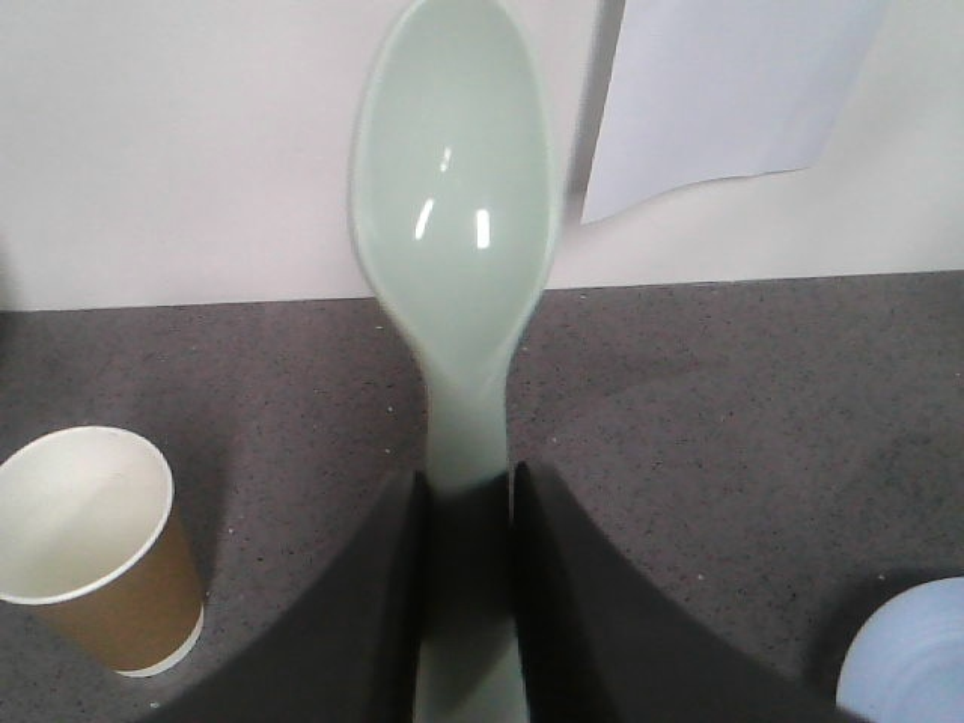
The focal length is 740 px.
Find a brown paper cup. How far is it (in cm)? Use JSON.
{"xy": [100, 544], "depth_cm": 39.2}
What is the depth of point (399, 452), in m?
0.514
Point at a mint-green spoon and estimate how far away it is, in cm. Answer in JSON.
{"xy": [457, 196], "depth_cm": 14.2}
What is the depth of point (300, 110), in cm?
49.7
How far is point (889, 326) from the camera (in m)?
0.609
